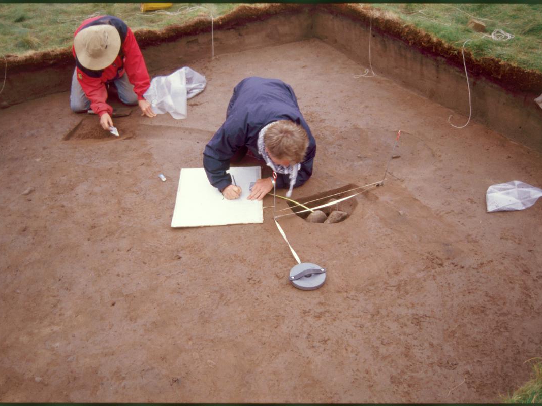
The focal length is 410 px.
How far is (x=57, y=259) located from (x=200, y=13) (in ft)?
12.1

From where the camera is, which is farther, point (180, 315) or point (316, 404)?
point (180, 315)

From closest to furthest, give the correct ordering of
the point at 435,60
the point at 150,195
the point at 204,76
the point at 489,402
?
the point at 489,402
the point at 150,195
the point at 435,60
the point at 204,76

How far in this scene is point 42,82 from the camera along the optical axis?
454cm

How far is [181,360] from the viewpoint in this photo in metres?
2.23

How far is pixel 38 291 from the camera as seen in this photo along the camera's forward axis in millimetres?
2604

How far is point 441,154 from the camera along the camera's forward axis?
139 inches

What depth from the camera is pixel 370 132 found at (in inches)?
152

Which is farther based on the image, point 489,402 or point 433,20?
point 433,20

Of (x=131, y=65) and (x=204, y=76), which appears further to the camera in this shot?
(x=204, y=76)

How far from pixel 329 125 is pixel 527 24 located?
6.89ft

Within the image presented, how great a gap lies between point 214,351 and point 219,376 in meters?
0.14

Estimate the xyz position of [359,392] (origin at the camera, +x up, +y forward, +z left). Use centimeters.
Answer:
(-97, 210, -45)

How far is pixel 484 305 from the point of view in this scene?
244 centimetres

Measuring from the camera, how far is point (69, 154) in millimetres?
3711

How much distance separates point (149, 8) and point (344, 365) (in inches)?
198

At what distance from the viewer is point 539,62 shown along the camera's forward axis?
3385 millimetres

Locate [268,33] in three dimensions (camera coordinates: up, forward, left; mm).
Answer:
(2277, 5481, 29)

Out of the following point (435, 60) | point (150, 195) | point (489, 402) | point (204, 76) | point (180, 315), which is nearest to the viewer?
point (489, 402)

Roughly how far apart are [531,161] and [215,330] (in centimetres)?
287

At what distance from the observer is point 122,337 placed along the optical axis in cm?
235

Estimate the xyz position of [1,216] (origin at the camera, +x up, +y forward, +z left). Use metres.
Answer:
(-0.11, 3.12, 2.09)

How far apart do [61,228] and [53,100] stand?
2.19 metres
